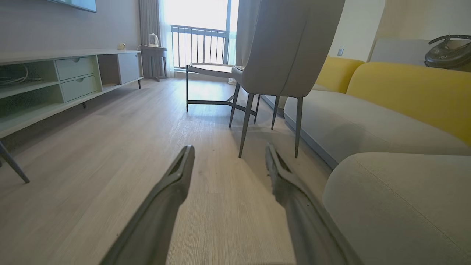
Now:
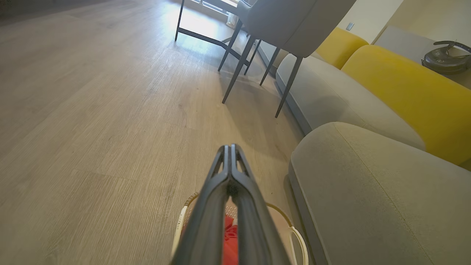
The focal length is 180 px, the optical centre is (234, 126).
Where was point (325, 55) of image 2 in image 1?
[326, 84]
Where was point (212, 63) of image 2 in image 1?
[222, 122]
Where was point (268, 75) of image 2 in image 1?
[277, 116]
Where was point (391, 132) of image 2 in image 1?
[422, 145]
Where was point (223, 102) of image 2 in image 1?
[239, 156]
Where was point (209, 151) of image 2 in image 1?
[236, 213]
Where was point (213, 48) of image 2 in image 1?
[220, 107]
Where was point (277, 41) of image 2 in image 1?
[274, 91]
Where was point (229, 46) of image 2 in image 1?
[234, 102]
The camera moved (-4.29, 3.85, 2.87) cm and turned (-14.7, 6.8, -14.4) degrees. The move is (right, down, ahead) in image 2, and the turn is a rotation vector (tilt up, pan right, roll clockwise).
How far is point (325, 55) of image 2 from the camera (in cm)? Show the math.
Match in image 1: (326, 84)
Lens distortion: small
Without the rotation = (326, 84) rotated by (14.7, -6.8, 14.4) degrees = (320, 59)
Shift in x = 320 - 325 = -5 px, too small to triangulate
Depth by eye ≈ 201.3 cm
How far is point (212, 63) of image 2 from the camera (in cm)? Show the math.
Match in image 1: (222, 122)
Lens distortion: small
Without the rotation = (222, 122) rotated by (14.7, -6.8, 14.4) degrees = (207, 69)
Shift in y = 69 - 63 = 6 px, too small to triangulate
Depth by eye ≈ 152.9 cm
